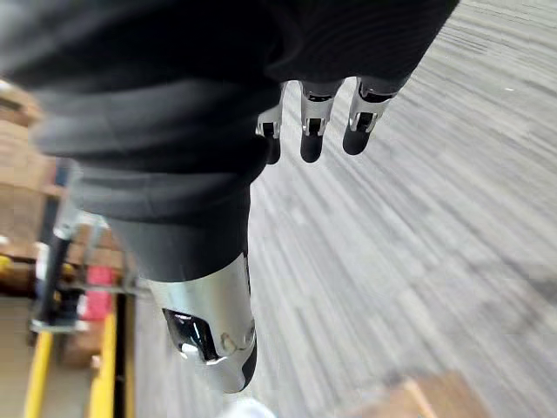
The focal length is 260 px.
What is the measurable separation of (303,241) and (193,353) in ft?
2.874

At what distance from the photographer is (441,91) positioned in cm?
67.2

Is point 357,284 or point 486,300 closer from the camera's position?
point 486,300

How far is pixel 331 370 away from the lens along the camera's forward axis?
0.742 meters

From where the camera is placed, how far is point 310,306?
857mm

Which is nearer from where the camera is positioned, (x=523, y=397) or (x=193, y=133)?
(x=193, y=133)

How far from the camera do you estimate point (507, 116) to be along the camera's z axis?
551 millimetres

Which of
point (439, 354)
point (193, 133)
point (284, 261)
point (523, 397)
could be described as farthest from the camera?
point (284, 261)

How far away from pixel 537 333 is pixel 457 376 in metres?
0.161

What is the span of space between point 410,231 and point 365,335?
290 millimetres

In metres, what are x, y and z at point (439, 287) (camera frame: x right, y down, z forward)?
(0.361, 0.150, 0.575)

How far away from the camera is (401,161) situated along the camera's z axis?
0.713 meters

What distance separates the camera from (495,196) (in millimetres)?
534

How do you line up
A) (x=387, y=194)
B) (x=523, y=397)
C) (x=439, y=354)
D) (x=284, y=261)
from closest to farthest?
(x=523, y=397) → (x=439, y=354) → (x=387, y=194) → (x=284, y=261)

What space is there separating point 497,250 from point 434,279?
0.129 meters

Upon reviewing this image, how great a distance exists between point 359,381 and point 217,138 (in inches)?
30.84

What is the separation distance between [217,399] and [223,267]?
1335 mm

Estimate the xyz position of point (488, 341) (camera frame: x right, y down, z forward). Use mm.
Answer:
(401, 229, 489)

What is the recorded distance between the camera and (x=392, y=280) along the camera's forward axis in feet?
2.163

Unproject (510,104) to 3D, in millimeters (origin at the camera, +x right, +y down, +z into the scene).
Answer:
(499, -239, 552)

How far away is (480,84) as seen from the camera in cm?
60.5

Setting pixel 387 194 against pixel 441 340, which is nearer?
pixel 441 340

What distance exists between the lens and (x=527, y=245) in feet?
1.567
